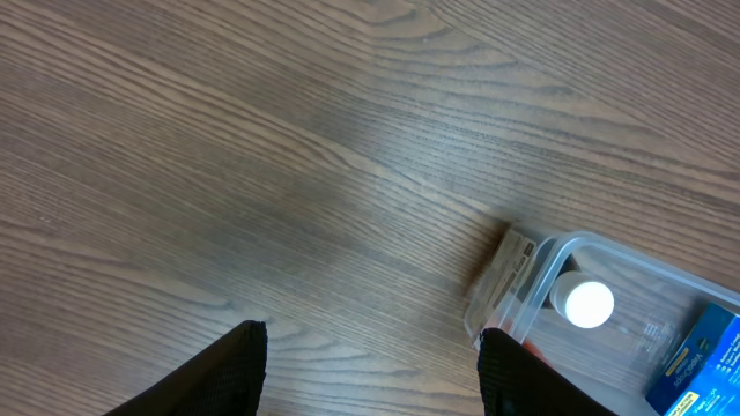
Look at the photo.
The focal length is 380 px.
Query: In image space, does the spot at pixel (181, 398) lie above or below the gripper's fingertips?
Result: below
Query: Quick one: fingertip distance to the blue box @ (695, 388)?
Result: 0.385 m
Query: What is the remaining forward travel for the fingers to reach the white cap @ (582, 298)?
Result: 0.103 m
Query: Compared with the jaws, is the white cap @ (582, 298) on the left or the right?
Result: right
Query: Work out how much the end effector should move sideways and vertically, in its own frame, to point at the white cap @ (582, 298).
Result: right: 0.124 m; down: 0.071 m
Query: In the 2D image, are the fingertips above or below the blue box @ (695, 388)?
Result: above
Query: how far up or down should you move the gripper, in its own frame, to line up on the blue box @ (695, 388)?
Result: down: 0.211 m
